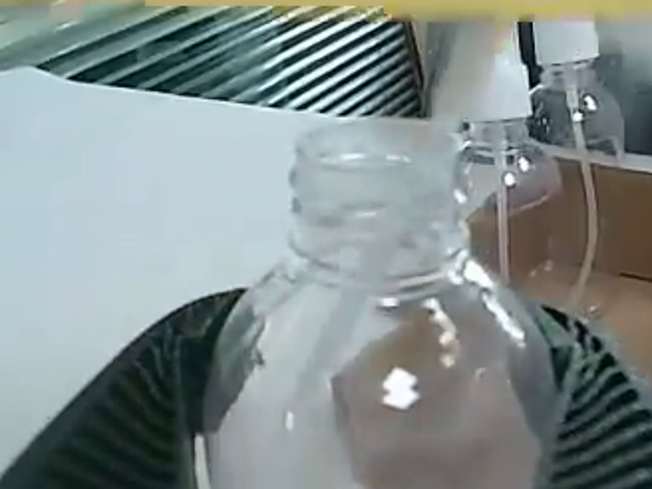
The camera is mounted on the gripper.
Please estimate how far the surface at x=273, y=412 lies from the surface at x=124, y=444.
0.7 inches
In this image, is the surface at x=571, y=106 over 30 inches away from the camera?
no
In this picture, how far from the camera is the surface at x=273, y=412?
4.2 inches
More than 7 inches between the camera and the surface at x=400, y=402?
no
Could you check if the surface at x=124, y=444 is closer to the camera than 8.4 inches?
yes
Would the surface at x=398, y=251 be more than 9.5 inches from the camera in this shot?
no
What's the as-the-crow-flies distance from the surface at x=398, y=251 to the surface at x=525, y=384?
0.9 inches
